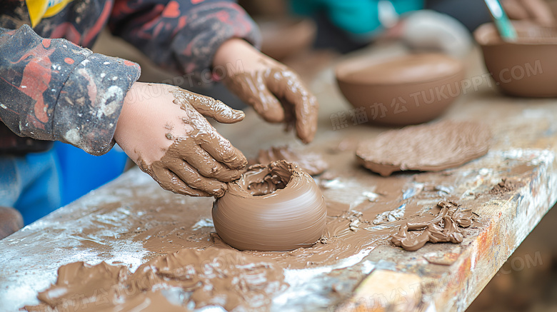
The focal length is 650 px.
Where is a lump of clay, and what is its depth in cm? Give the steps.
Location: (424, 148)
Edges: (357, 156), (490, 138)
Apparent size = √((490 − 357)² + (156 − 138)²) = 134 px
Real size ≈ 16.0 cm
Depth = focal length × real size ÷ apparent size = 650 × 16.0 ÷ 134 = 77.6 cm
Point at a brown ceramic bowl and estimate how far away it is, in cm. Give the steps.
Location: (401, 86)
Edges: (340, 88), (460, 85)
Apparent size = √((460 − 340)² + (88 − 85)²) = 120 px
Real size ≈ 16.0 cm
Depth = focal length × real size ÷ apparent size = 650 × 16.0 ÷ 120 = 86.7 cm
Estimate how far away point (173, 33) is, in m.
0.803
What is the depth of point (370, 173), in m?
0.766
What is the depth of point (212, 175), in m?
0.630
